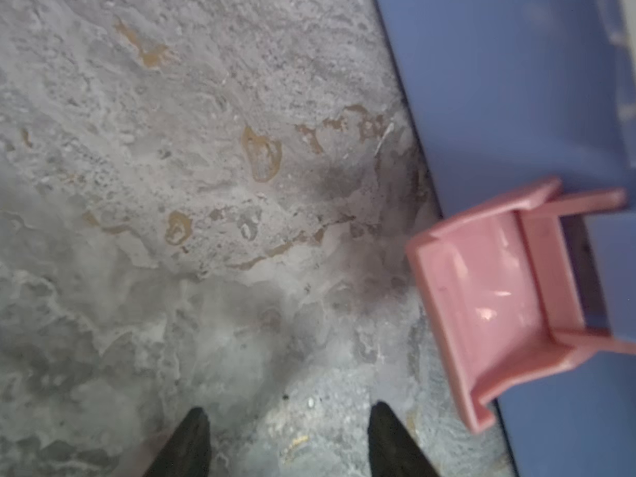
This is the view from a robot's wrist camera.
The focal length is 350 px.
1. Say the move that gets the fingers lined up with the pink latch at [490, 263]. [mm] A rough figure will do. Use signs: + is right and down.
[+56, -36]
